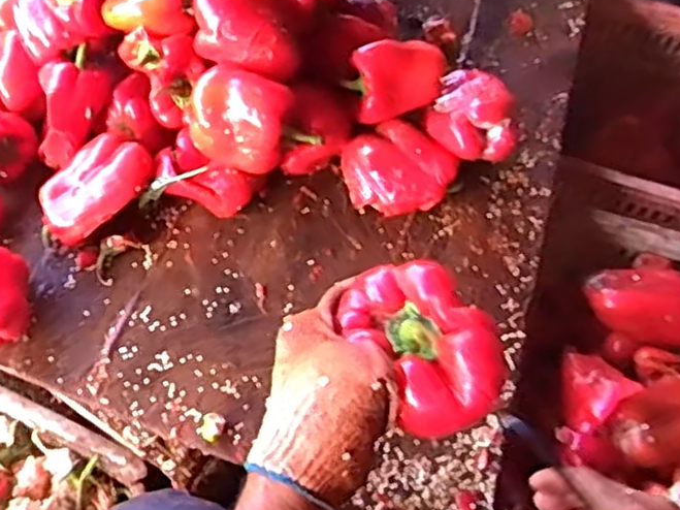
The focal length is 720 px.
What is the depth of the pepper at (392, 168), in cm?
76.6
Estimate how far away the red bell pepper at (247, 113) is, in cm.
70.1
